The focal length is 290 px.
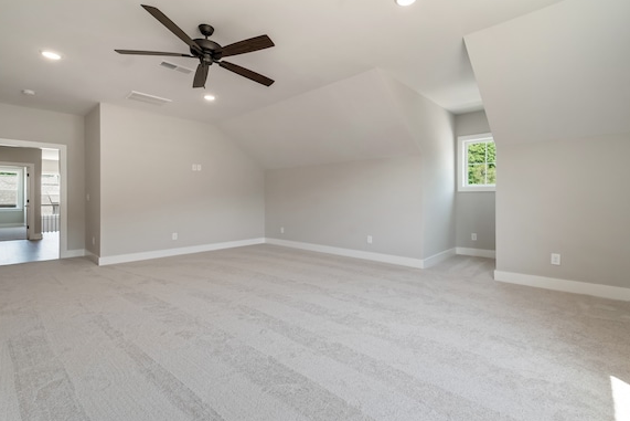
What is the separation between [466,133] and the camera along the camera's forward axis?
555cm

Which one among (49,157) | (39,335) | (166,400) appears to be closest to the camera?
(166,400)

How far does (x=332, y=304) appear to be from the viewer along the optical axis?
305 centimetres

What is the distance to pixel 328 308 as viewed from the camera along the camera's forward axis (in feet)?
9.62

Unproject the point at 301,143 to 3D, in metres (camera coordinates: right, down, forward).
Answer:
(-0.25, -1.29, 5.64)

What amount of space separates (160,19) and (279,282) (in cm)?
296

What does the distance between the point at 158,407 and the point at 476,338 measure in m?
2.22

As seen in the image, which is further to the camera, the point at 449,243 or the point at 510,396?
the point at 449,243

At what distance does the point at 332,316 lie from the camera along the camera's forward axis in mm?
2739

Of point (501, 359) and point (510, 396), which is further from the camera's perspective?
point (501, 359)

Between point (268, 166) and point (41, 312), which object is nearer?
point (41, 312)

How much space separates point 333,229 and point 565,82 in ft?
13.1

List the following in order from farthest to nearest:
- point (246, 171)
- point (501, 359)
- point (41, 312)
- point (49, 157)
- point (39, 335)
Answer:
point (49, 157)
point (246, 171)
point (41, 312)
point (39, 335)
point (501, 359)

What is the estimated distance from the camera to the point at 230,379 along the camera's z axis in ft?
5.90

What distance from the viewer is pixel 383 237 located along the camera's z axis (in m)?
5.06

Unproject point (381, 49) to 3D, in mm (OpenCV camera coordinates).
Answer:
(702, -1700, 3087)

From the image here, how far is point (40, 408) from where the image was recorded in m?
1.57

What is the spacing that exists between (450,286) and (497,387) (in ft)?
6.63

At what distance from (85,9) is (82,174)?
4086 millimetres

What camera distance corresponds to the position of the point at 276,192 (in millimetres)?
6963

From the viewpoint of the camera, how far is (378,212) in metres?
5.11

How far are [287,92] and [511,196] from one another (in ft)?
11.2

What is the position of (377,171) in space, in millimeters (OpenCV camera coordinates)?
(1112, -677, 5145)
